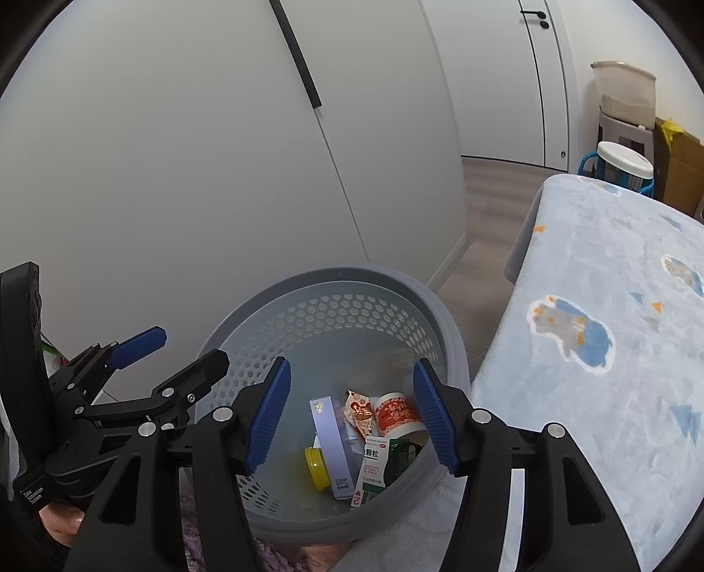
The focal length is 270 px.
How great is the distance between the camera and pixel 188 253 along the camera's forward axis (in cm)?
30.1

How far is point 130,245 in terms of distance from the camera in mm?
237

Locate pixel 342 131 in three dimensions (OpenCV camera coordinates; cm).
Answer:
(-1.7, -28.5, 41.1)

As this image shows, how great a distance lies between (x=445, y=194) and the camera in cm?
74.0

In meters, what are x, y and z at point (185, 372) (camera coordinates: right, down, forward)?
(-0.090, 0.041, 0.121)

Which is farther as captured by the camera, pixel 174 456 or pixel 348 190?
pixel 348 190

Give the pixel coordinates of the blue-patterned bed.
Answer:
(617, 308)

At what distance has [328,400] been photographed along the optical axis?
35.2 centimetres

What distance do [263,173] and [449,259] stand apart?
27.58 inches

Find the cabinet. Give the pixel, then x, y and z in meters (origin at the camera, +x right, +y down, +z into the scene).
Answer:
(197, 175), at (-0.194, -0.150, 0.275)

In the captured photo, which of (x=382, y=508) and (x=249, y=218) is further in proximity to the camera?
(x=249, y=218)

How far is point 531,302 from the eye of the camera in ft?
0.653

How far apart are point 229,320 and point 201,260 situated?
102 mm

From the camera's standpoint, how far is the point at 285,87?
1.004 feet

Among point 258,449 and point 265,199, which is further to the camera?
point 265,199

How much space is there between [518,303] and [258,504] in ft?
0.916

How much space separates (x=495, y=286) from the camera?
794mm

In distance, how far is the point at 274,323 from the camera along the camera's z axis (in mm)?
320

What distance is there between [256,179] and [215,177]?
6.1 centimetres
